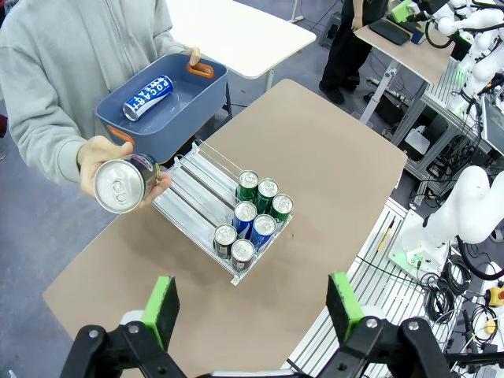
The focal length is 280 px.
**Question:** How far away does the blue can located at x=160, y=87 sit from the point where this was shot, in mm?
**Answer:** 649 mm

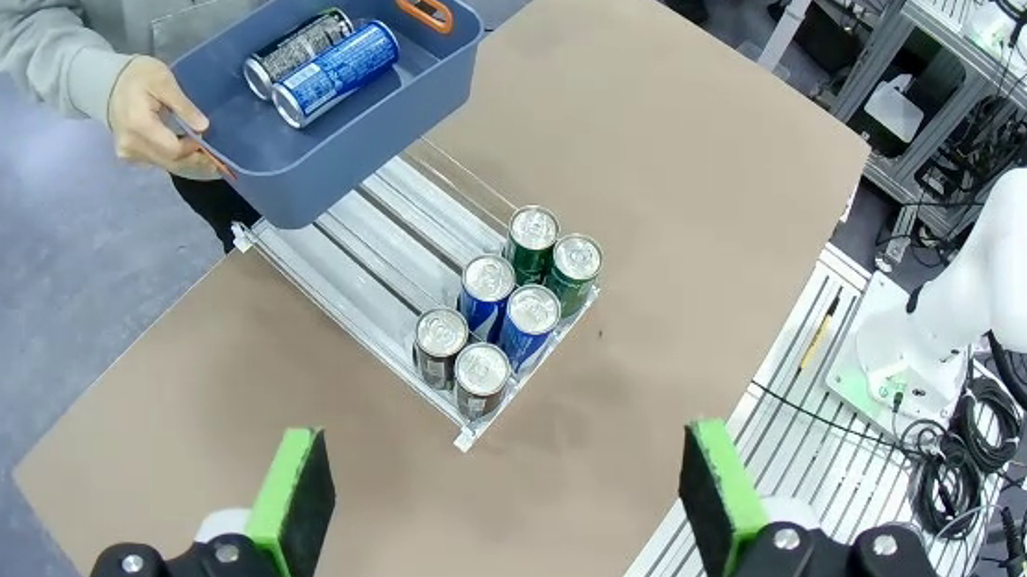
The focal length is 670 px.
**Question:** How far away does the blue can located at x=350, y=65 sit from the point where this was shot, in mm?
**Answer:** 629 mm

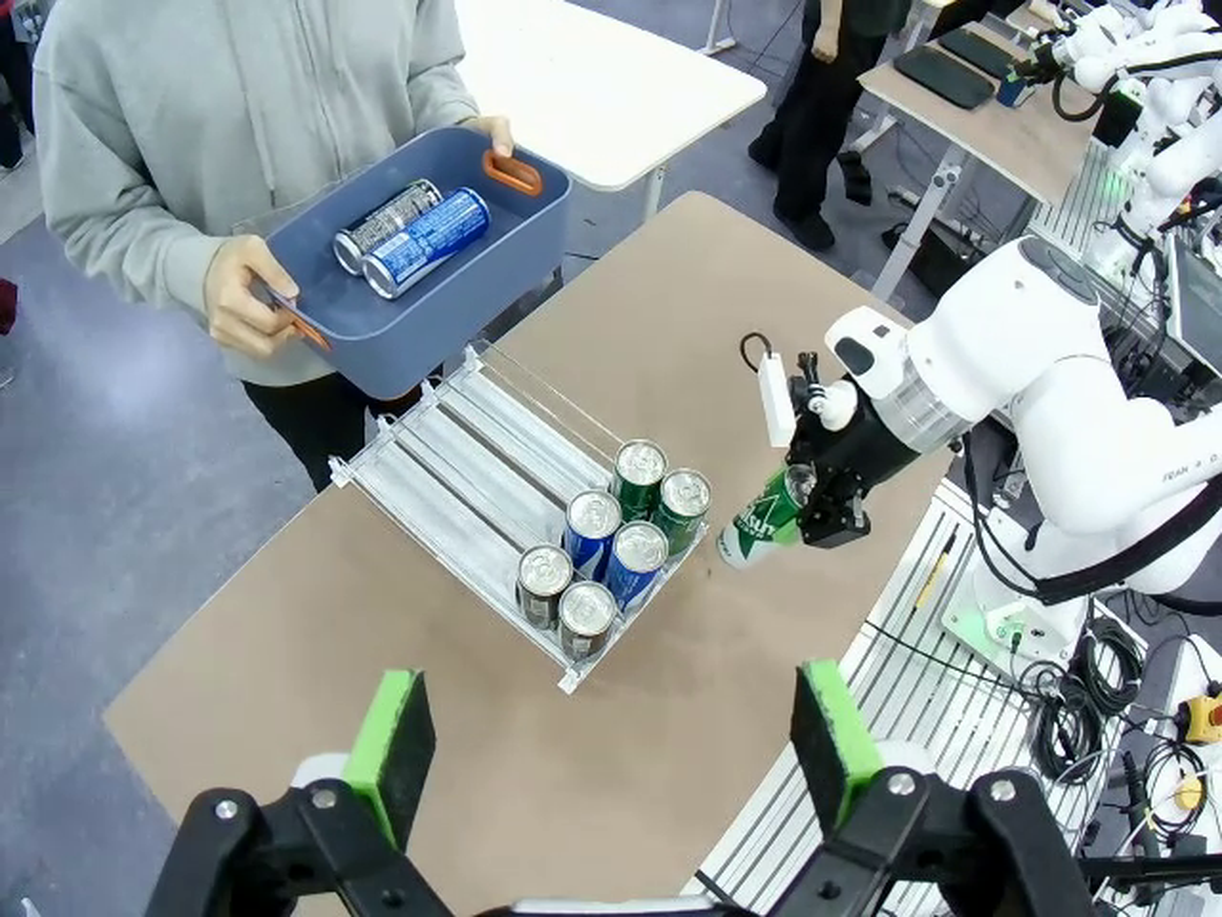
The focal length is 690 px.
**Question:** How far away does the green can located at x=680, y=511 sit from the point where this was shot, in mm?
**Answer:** 655 mm

